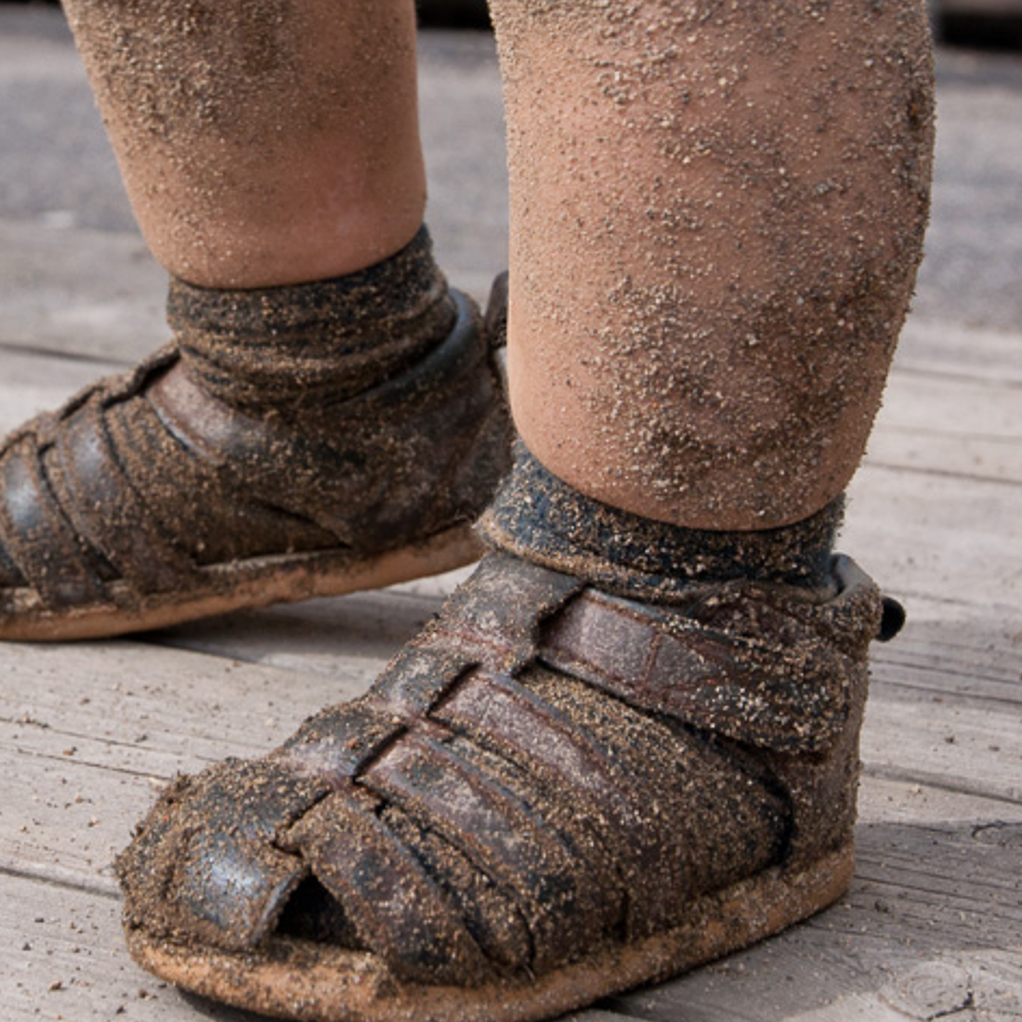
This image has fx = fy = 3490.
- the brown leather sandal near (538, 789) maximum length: 137 millimeters
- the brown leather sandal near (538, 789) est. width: 70 millimeters
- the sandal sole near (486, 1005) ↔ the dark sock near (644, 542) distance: 82 millimeters
